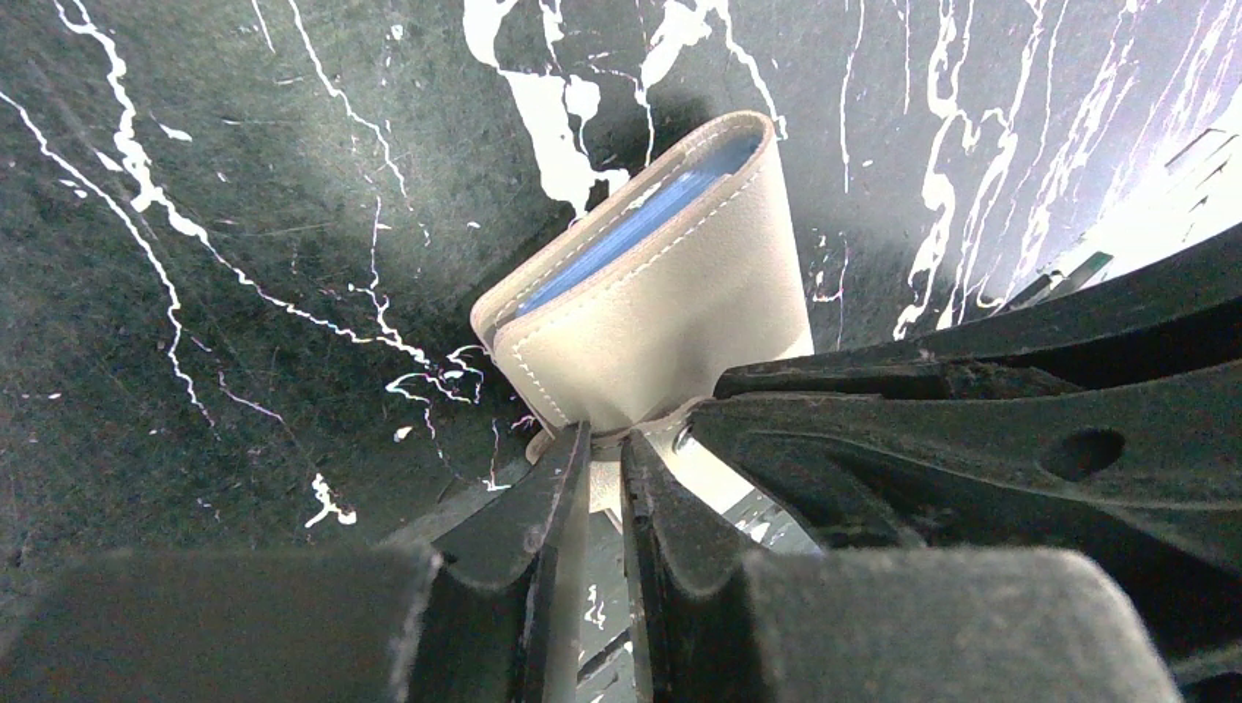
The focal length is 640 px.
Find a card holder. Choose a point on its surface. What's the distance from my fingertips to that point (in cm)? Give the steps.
Where the fingertips would meet: at (599, 433), depth ~ 14.9 cm
Card holder: at (658, 299), depth ~ 12.8 cm
Ahead = object depth - fingertip depth = 12.8 - 14.9 = -2.1 cm
Right of the fingertips ~ 1.2 cm
Down from the fingertips ~ -2.9 cm
Distance = sqrt(ahead**2 + right**2 + down**2) = sqrt((-2.1)**2 + 1.2**2 + (-2.9)**2) = 3.8 cm
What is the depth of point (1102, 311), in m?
0.096
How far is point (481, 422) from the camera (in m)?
0.140
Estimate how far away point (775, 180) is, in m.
0.131
